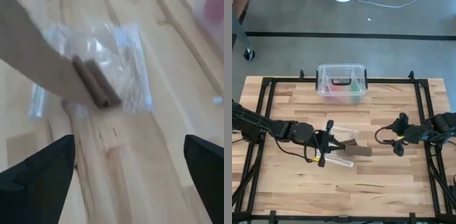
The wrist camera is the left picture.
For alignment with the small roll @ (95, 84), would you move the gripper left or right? left
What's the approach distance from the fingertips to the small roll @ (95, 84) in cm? 22.3
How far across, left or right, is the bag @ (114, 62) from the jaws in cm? left by 0.9
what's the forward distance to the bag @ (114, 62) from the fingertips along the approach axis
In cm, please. 27.8
